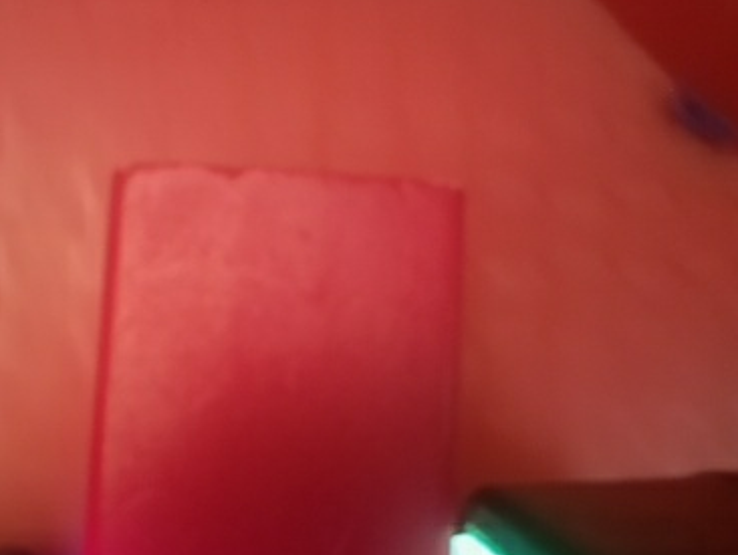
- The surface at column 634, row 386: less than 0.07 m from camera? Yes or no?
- no
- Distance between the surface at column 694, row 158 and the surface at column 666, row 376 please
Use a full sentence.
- The 3D distance between the surface at column 694, row 158 and the surface at column 666, row 376 comes to 0.031 m.
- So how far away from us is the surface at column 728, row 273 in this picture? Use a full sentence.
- From the lens, the surface at column 728, row 273 is about 0.100 m away.
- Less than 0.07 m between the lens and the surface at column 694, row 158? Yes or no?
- no
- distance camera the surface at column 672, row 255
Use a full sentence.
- Looking through the camera, the surface at column 672, row 255 is about 0.099 m away.
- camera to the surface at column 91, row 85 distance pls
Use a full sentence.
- The distance between the lens and the surface at column 91, row 85 is 0.085 m.
